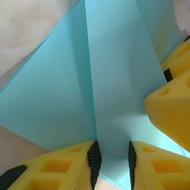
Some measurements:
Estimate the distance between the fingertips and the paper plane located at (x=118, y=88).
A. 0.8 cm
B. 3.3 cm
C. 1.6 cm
B. 3.3 cm
